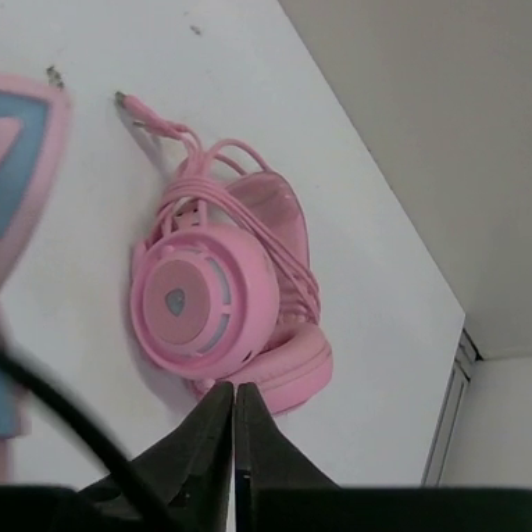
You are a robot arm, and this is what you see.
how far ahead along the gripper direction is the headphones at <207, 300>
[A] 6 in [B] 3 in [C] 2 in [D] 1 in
A
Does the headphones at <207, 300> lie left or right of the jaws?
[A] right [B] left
B
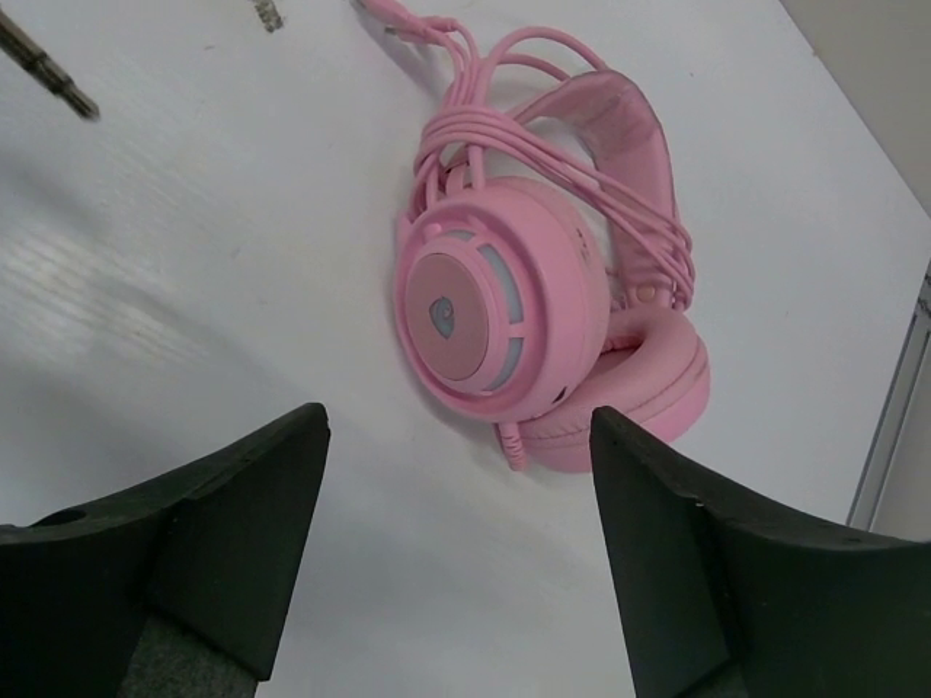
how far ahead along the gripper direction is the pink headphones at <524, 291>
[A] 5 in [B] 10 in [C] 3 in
C
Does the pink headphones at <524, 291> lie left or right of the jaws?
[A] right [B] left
A
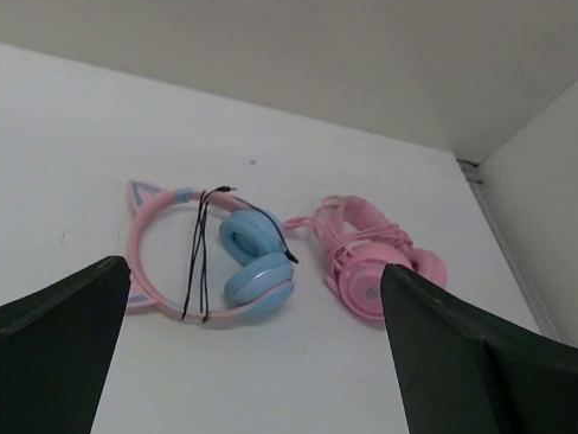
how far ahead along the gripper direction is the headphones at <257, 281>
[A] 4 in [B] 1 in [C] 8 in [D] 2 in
C
